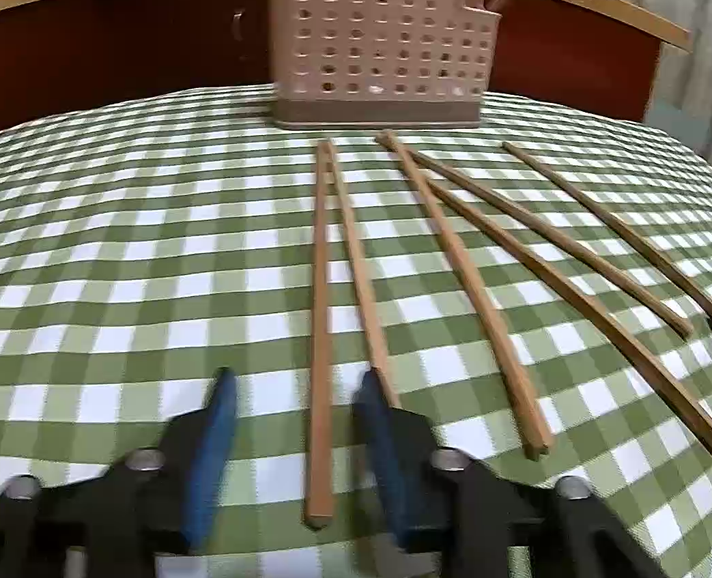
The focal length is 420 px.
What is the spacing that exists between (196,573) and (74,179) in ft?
0.843

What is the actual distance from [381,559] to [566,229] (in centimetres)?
20.8

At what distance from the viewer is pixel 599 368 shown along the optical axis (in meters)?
0.148

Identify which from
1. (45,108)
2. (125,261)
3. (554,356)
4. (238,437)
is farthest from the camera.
(45,108)

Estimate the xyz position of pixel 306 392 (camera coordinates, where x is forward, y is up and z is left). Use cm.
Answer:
(13.1, -3.3, 1.5)

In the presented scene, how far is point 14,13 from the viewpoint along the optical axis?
403mm

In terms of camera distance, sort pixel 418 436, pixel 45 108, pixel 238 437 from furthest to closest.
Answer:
pixel 45 108, pixel 238 437, pixel 418 436

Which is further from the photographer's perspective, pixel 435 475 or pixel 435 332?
pixel 435 332

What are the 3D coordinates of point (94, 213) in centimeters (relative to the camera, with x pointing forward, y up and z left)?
(19.9, 4.2, 14.4)

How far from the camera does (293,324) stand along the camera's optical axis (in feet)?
0.502

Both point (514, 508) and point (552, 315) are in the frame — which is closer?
point (514, 508)

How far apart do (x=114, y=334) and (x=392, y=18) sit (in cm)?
27.5

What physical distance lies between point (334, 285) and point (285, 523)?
0.320 ft

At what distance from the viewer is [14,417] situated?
0.103 m

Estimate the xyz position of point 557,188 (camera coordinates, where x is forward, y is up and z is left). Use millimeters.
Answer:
(272, 70, -146)

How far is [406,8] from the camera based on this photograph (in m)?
0.258

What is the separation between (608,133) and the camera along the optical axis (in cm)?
41.7

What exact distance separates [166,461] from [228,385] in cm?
4.0

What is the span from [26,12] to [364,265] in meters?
0.754

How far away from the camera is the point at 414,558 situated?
0.094 meters

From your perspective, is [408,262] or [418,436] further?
[408,262]

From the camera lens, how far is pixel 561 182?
10.79 inches

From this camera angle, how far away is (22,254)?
0.551ft
